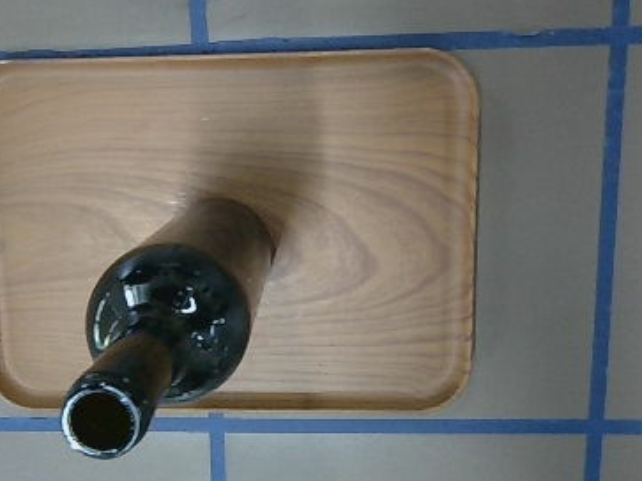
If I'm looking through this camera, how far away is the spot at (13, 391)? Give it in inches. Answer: 21.0
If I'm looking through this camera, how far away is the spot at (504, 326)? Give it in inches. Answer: 20.3
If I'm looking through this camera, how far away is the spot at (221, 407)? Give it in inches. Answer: 21.0
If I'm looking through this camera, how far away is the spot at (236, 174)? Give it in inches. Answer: 19.7
